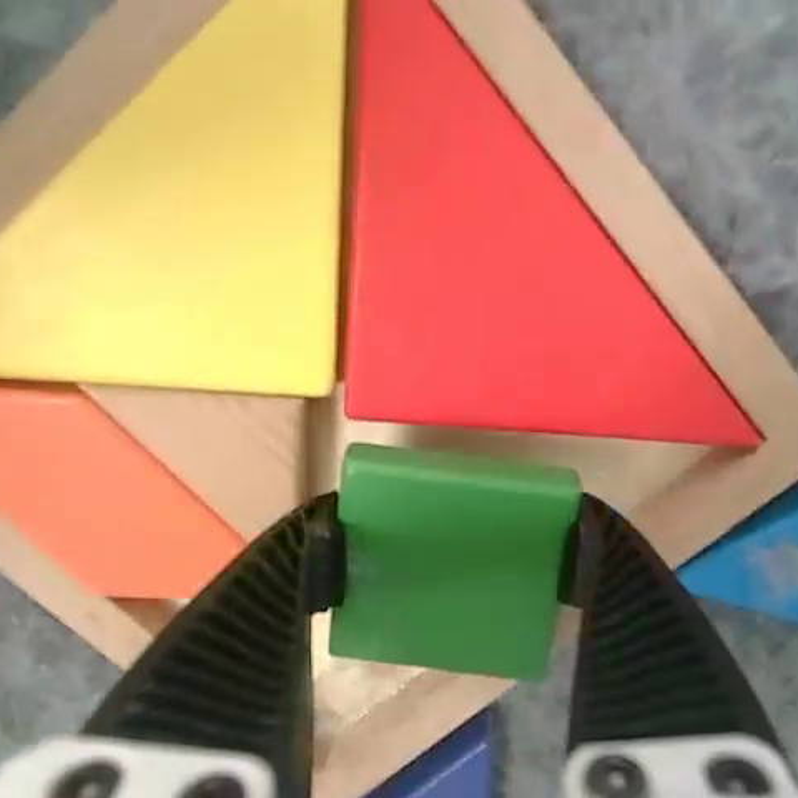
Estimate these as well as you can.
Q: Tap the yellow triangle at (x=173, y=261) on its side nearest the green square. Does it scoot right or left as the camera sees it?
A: left
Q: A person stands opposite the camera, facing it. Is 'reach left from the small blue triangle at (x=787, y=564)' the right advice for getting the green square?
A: no
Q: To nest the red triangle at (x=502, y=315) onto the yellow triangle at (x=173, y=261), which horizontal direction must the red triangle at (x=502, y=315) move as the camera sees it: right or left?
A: left
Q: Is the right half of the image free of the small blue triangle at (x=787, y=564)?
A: no
